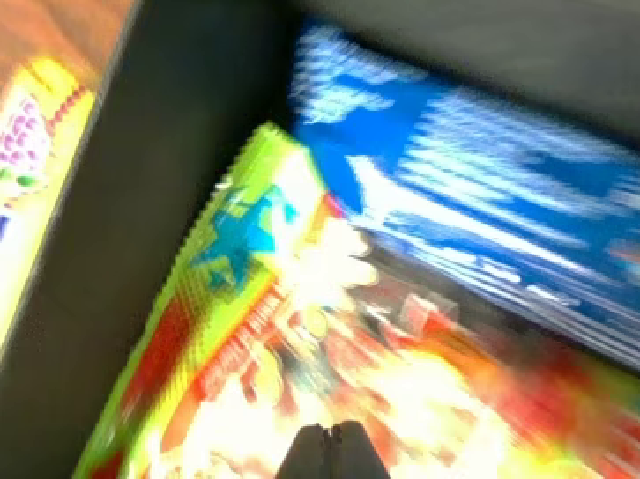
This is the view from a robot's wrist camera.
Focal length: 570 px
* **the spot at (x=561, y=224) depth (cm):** 12
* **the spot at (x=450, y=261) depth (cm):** 13
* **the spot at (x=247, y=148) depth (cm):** 15
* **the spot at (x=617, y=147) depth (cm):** 13
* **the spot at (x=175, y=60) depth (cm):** 12
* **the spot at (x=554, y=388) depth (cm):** 13
